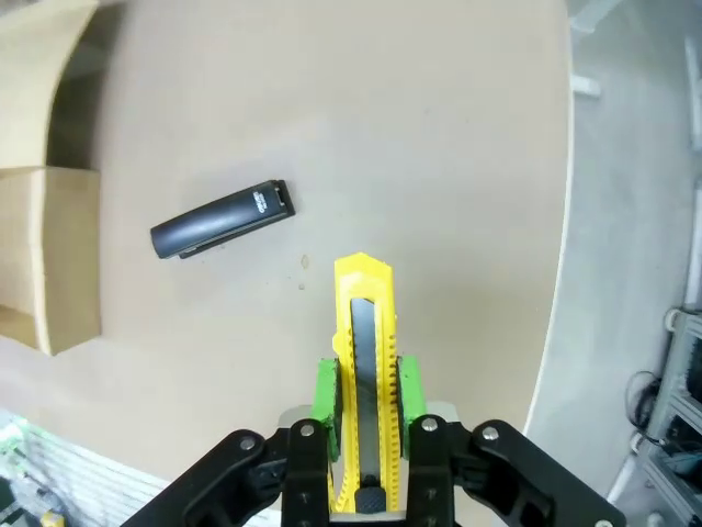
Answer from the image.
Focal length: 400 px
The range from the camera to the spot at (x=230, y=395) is 371 mm.
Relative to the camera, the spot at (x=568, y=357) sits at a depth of 1182 mm.
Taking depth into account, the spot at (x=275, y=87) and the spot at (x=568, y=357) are 1260 mm apart.
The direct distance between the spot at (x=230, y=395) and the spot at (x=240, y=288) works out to 112 mm.
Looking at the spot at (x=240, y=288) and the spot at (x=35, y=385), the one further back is the spot at (x=35, y=385).
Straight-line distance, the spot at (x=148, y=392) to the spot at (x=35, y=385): 226 mm.
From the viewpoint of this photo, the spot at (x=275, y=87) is 321 mm away.
